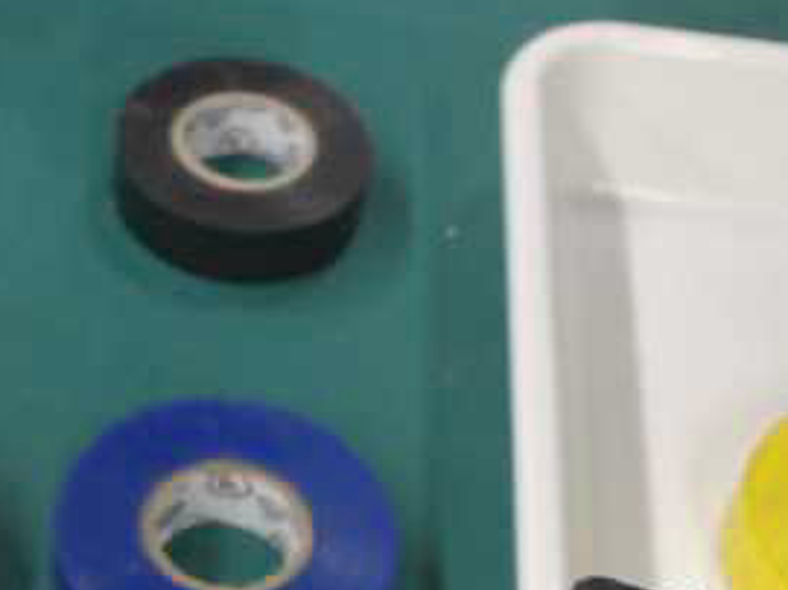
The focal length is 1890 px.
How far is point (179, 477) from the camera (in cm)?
41.0
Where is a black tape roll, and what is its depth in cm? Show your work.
Position in the image: (243, 156)
Edges: (118, 169), (369, 169)
Span in pixels = 369 - 118 = 251 px
Real span: about 6.3 cm
Depth = focal length * real span / span in pixels = 1890 * 6.3 / 251 = 47.4 cm
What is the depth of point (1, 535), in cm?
41.4
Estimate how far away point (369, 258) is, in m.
0.483
